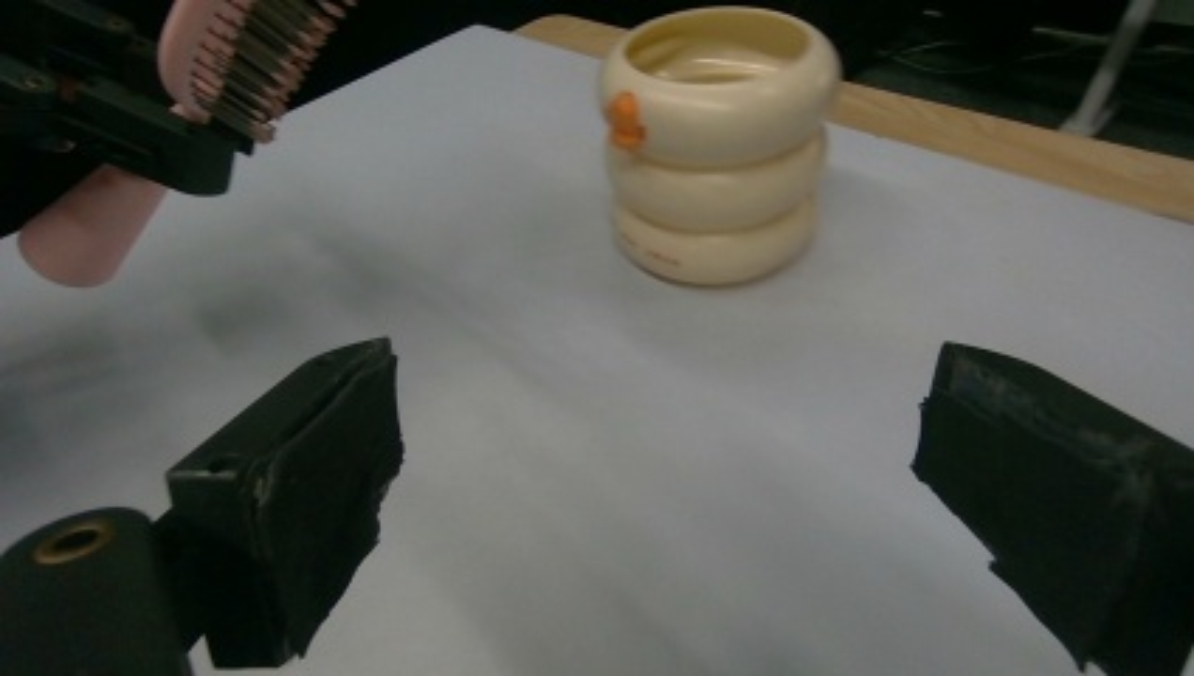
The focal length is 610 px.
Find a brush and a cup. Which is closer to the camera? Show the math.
Brush: pixel (212, 54), depth: about 16.1 cm
Cup: pixel (719, 139), depth: about 23.5 cm
Depths: 16.1 < 23.5
Closer: brush
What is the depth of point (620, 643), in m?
0.193
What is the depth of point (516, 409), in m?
0.261
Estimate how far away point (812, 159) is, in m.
0.259
